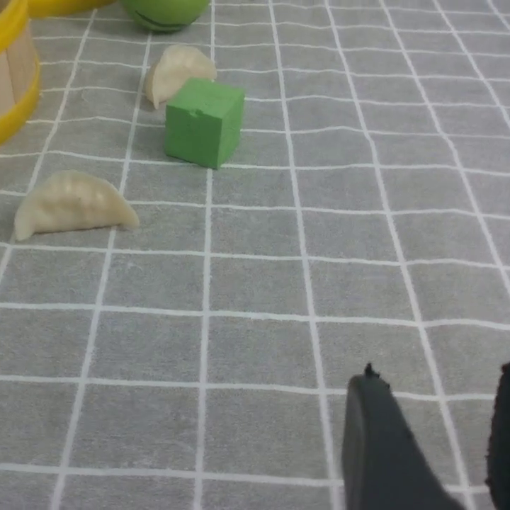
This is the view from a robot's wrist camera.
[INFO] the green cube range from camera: 35.0 cm
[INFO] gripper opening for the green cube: 4.5 cm
